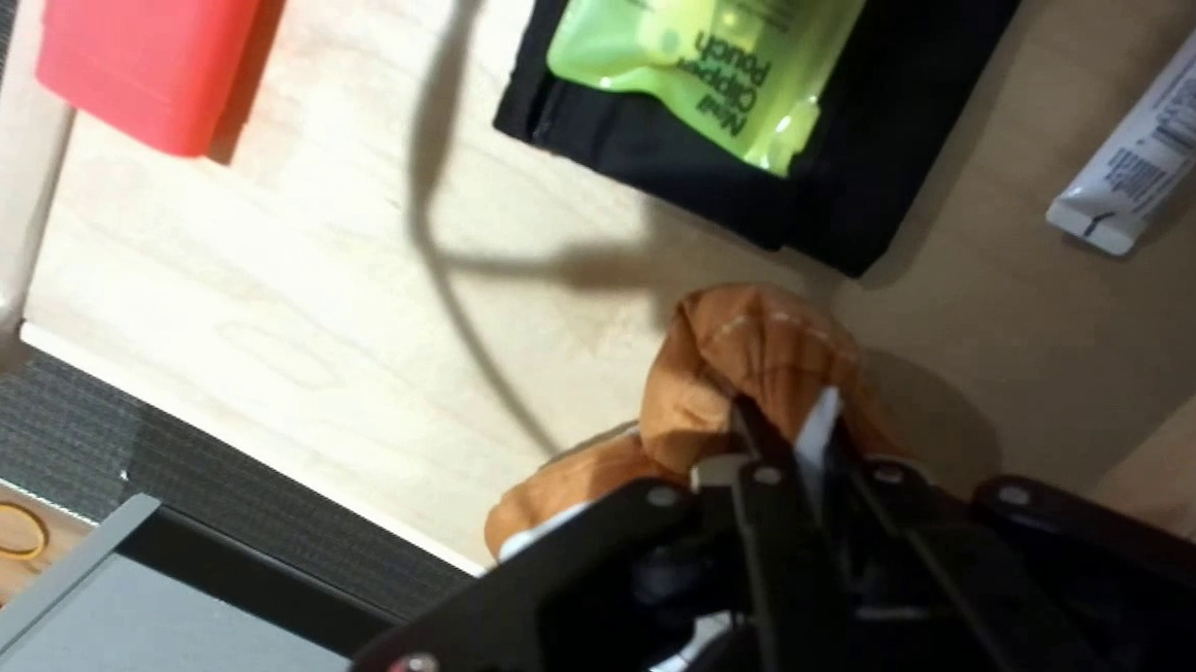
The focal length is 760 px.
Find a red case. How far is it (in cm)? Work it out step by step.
Pixel: (148, 66)
Endpoints: (38, 77), (234, 77)
Apparent size = 234 − 38 = 196 px
Actual size ≈ 4.7 cm
Distance = focal length × actual size ÷ apparent size = 760 × 4.7 ÷ 196 = 18.2 cm
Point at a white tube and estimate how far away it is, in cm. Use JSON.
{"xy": [1164, 135], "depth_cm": 17.4}
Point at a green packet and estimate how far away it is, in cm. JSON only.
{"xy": [710, 72], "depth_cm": 16.5}
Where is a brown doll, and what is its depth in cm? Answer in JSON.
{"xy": [762, 340], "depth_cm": 16.3}
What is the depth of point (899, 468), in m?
0.13
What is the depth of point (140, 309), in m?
0.23
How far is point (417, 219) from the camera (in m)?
0.21
